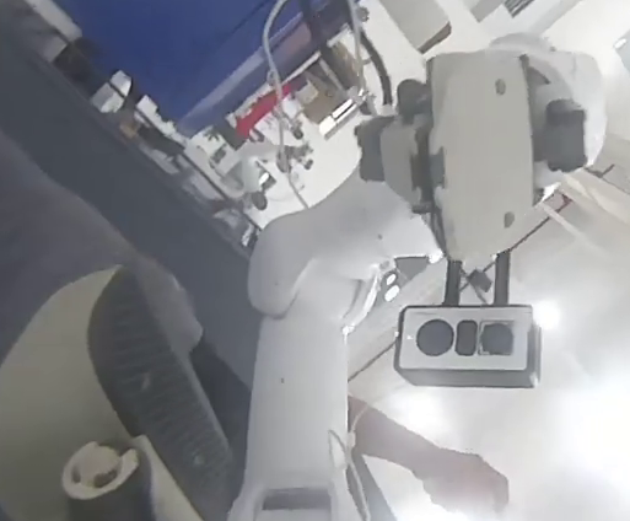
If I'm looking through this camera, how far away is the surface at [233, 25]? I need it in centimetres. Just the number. 68.6
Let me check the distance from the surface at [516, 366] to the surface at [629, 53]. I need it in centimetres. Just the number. 740.6
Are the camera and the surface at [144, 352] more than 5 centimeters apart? yes
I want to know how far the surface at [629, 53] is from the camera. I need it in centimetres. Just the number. 629.5
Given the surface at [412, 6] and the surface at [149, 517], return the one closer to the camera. surface at [149, 517]
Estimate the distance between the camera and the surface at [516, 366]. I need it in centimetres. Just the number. 26.0
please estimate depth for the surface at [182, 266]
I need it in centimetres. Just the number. 223.6
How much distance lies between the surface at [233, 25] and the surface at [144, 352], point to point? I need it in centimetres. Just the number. 64.3
